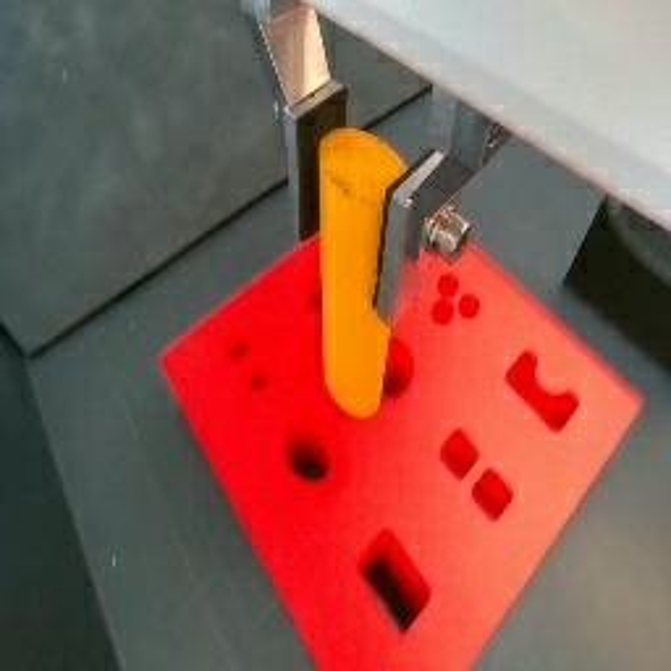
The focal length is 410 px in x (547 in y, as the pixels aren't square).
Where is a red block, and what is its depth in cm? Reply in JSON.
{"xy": [404, 536], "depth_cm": 22.9}
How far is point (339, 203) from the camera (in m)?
0.127
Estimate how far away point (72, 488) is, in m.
0.296
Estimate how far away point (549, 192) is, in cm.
42.5
